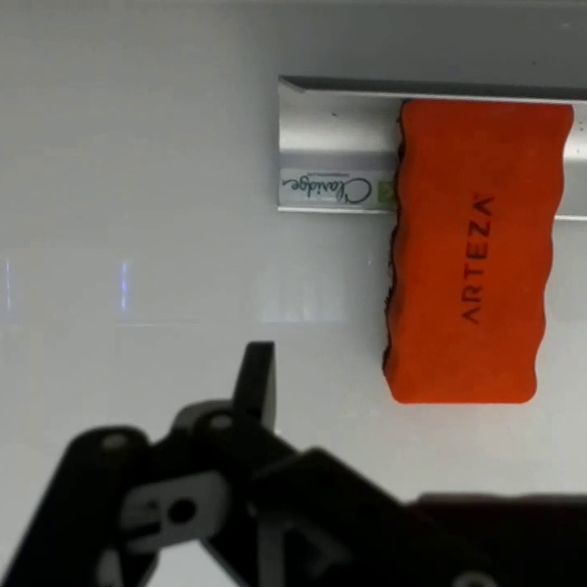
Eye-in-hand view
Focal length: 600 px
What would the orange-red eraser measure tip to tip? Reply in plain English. The estimate for the length of the orange-red eraser is 0.106 meters.
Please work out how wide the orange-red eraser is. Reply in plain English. A grasp on the orange-red eraser requires a jaw opening of about 0.056 meters.
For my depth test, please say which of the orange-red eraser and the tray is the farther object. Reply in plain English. Of the two, the orange-red eraser and the tray, the farther is the tray.
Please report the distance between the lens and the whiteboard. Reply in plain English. The distance from the camera to the whiteboard is 0.256 meters.
